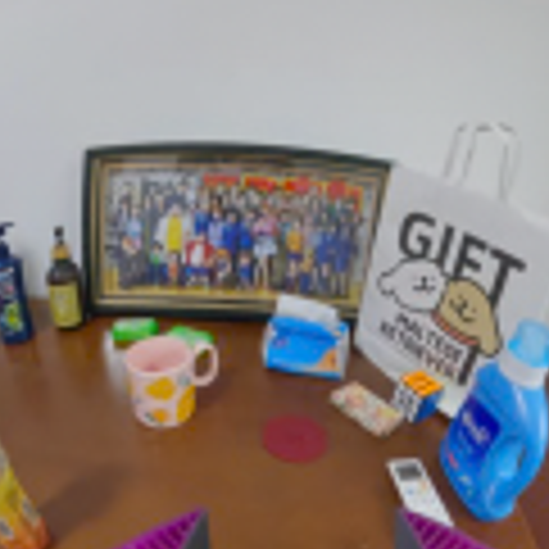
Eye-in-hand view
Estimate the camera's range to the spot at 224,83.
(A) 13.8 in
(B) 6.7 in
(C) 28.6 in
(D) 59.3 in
(C) 28.6 in
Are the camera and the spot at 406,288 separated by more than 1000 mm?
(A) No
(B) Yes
(A) No
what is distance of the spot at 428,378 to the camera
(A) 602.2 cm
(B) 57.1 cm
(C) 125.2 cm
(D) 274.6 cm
(B) 57.1 cm
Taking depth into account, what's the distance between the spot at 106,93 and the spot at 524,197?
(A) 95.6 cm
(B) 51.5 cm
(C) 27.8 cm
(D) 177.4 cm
(A) 95.6 cm
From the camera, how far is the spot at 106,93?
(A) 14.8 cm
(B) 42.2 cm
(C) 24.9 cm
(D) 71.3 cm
(D) 71.3 cm
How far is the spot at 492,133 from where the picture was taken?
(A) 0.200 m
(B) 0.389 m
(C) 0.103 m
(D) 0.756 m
(D) 0.756 m
